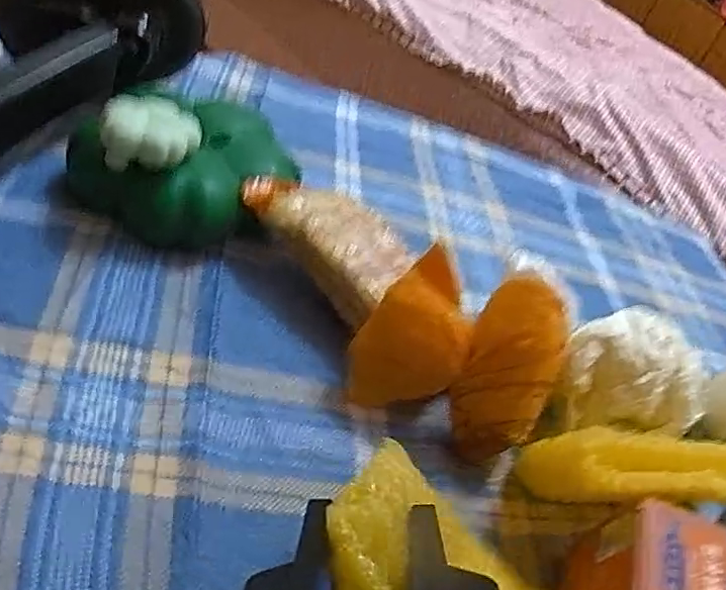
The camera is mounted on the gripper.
how far behind the orange box seen at (x=666, y=586), depth-wise, is the yellow wrapper seen at (x=641, y=466)?
Answer:
around 4 cm
